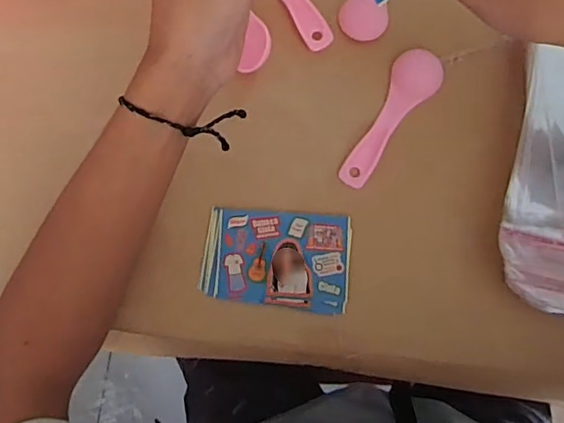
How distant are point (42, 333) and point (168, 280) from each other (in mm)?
93

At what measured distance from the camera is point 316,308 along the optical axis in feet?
1.245

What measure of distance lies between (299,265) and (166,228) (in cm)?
10.0

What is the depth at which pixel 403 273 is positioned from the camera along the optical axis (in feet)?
1.279

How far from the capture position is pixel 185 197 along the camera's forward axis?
387 mm

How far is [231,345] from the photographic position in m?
0.394

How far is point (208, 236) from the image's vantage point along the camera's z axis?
15.16 inches

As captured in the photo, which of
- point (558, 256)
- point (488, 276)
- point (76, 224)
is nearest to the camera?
point (76, 224)

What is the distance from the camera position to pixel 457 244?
394mm

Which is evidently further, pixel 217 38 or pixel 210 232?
pixel 210 232

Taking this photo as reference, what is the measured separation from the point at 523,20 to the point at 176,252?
260 mm

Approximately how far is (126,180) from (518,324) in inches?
11.70

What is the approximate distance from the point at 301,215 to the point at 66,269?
0.161 meters

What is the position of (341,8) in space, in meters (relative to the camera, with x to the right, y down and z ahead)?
(0.045, -0.152, 0.404)

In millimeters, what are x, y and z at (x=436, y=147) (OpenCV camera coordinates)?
(113, -47, 400)

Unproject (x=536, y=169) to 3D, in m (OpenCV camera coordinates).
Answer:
(0.174, -0.029, 0.376)

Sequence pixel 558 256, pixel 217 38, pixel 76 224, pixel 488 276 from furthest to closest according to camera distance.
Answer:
1. pixel 488 276
2. pixel 558 256
3. pixel 76 224
4. pixel 217 38

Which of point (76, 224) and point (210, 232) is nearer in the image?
point (76, 224)

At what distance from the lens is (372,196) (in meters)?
0.393

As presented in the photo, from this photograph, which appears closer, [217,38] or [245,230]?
[217,38]

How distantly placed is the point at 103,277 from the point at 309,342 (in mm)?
151

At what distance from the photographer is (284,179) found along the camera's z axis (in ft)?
1.273

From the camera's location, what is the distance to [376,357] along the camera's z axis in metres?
0.389
